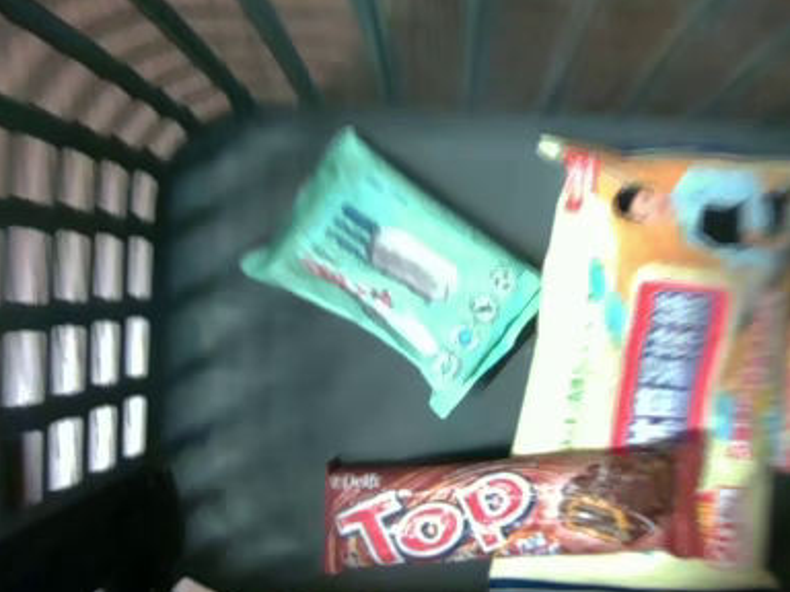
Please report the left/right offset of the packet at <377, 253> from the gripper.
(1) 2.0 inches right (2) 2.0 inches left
(2)
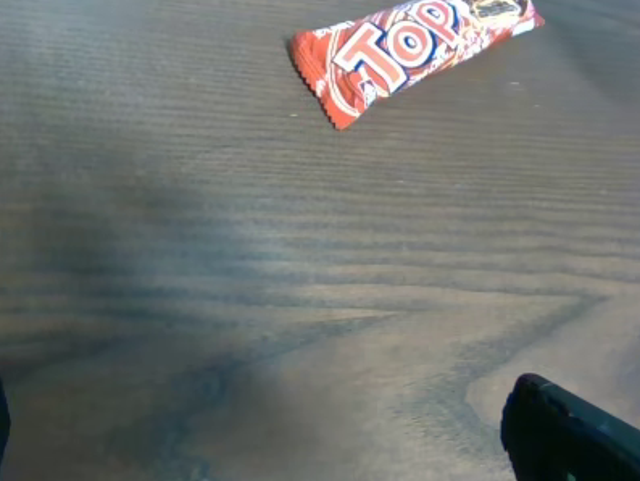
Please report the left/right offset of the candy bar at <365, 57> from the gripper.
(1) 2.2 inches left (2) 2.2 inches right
(2)
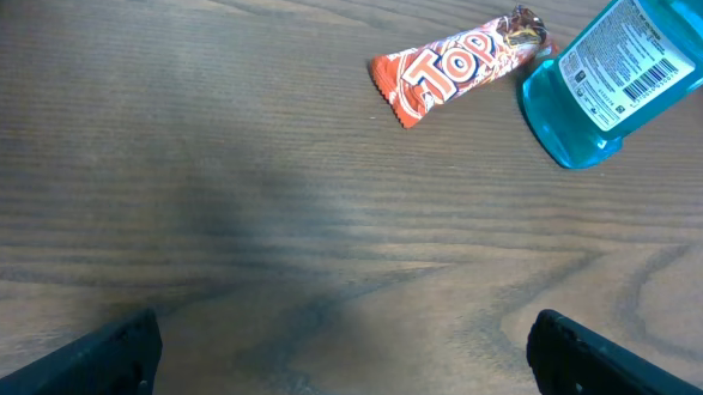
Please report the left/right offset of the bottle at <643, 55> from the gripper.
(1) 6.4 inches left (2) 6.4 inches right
(2)
